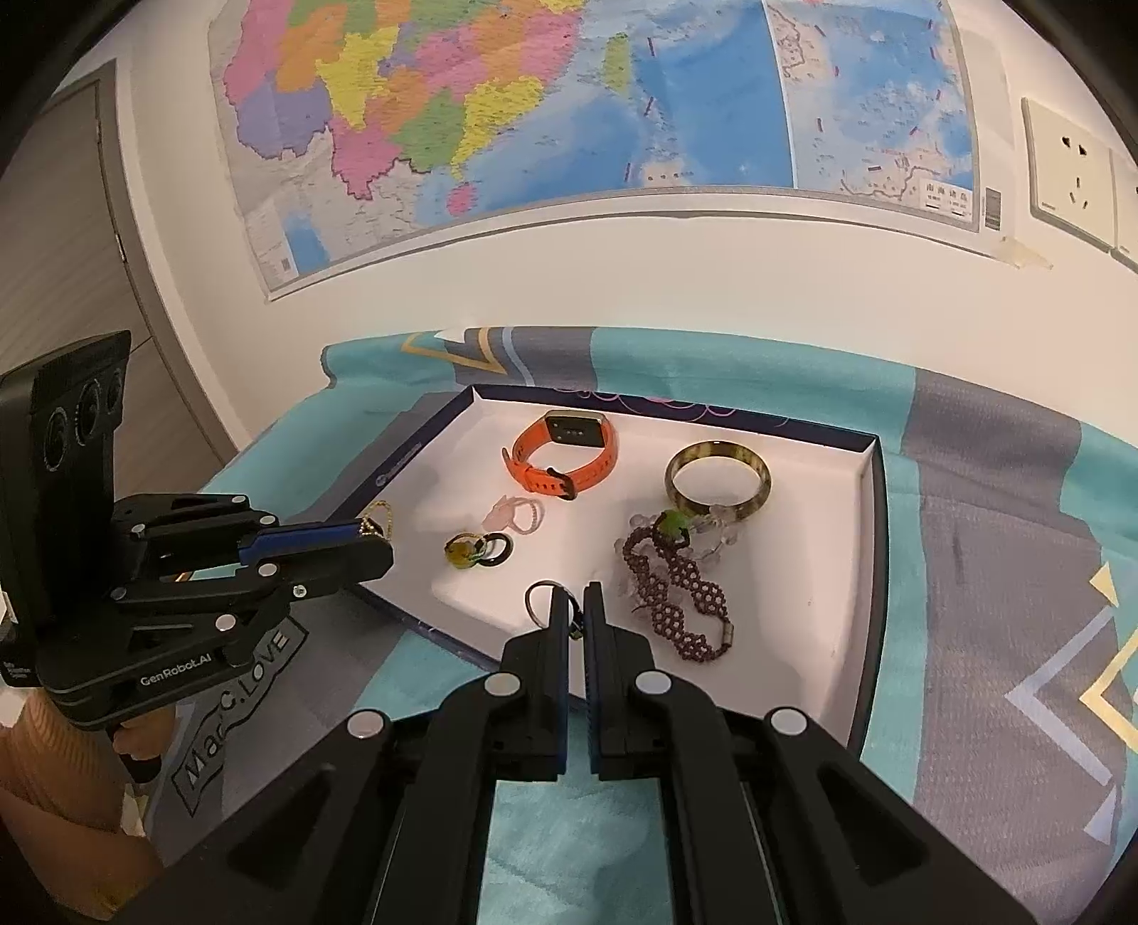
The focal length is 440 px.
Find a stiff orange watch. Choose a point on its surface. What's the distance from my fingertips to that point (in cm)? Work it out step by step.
Where the fingertips would meet: pixel (575, 611), depth ≈ 12.9 cm
Stiff orange watch: pixel (575, 428), depth ≈ 28.7 cm
Ahead = object depth - fingertip depth = 28.7 - 12.9 = 15.8 cm
Right of the fingertips ≈ 0.1 cm
Down from the fingertips ≈ -7.8 cm
Total distance = sqrt(ahead^2 + right^2 + down^2) = sqrt(15.8^2 + 0.1^2 + (-7.8)^2) = 17.6 cm
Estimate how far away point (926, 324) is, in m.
0.210
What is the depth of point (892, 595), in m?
0.167
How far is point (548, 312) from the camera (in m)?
0.365
